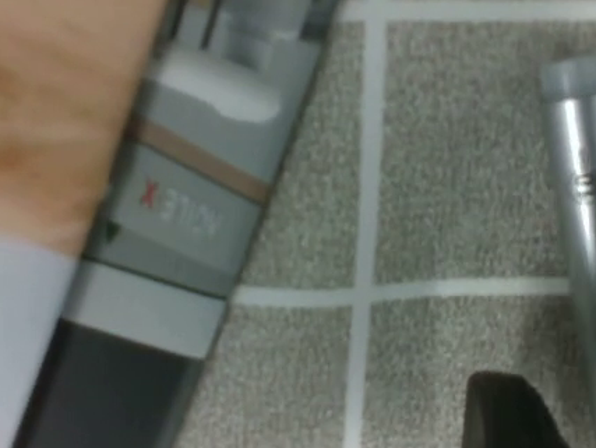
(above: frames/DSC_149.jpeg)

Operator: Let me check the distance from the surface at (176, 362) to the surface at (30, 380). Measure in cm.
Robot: 2.0
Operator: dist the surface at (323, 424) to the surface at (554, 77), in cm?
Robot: 6.1
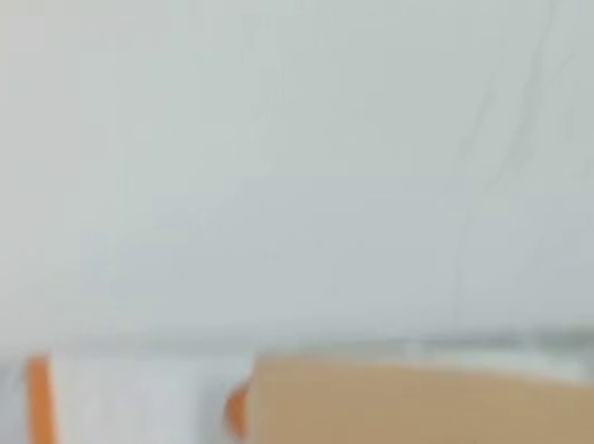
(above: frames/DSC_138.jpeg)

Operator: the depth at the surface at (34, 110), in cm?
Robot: 43.6
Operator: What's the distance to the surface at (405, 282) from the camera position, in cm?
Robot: 52.0
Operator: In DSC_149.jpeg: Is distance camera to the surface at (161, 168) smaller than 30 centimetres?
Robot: Yes
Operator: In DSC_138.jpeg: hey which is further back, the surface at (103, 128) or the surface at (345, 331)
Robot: surface at (345, 331)
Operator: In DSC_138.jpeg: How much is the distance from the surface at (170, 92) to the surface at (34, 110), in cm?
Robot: 4.4
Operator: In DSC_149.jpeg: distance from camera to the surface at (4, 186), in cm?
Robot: 11.3
